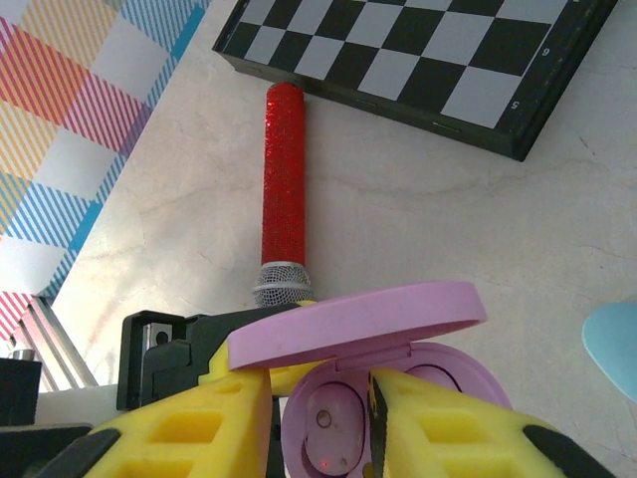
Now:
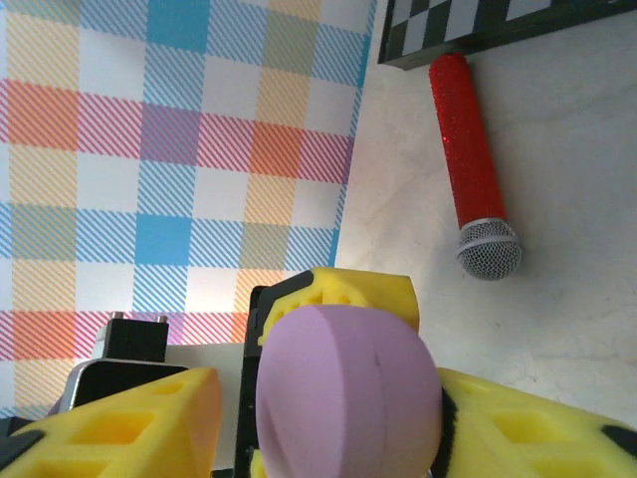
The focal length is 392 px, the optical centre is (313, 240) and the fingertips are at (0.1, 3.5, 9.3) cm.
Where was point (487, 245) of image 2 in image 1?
[287, 290]
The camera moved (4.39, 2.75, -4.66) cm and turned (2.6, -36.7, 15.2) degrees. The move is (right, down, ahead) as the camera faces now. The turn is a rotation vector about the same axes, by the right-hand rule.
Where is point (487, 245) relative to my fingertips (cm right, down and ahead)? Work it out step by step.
In image 1: (287, 290)
Lens distortion: small
Without the rotation = (287, 290) rotated by (-2.6, 36.7, -15.2) degrees = (586, 288)
Parallax in x = 586 - 487 = 99 px
Pixels from centre = 586 - 313 = 273 px
Depth = (focal length * move right - pixels from centre * move ahead) / parallax = (392 * 4.39 - 273 * (-4.66)) / 99 = (1720.88 - (-1272.18)) / 99 = 2993.06 / 99 = 30.2 cm
Right of the camera = (x - centre x) * depth / focal length = (487 - 313) * 30.2 / 392 = 13.4 cm
Down from the camera = (y - centre y) * depth / focal length = (245 - 240) * 30.2 / 392 = 0.4 cm
From the fingertips = (right, down, depth) - fingertips = (13.4, 0.4, 30.2) - (0.1, 3.5, 9.3) = (13.3, -3.1, 20.9) cm
Between the fingers? no
